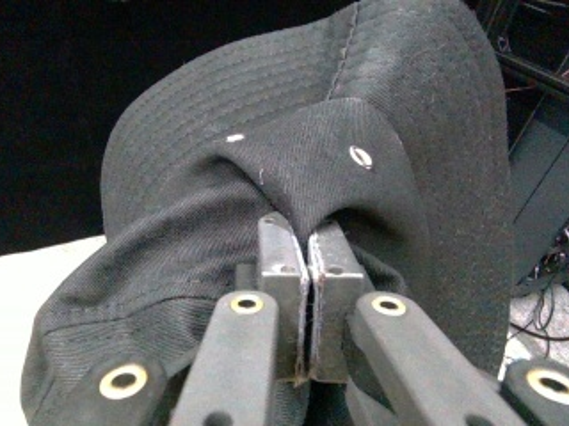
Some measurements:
Identify the one closer to the camera: the point at x=534, y=247 or the point at x=118, y=55.
The point at x=118, y=55.
Which has more distance from the camera: the point at x=527, y=320 or the point at x=27, y=114?
The point at x=527, y=320.
depth from camera for the point at x=518, y=304
1.46 metres.
0.55 metres — is the point at x=162, y=48 closer than that to the camera?
No.
Can you tell how far the point at x=557, y=251 is from the camera?
1.38 metres.
Determine the distance from the point at x=534, y=247 to the point at x=527, y=320.
0.28 metres.
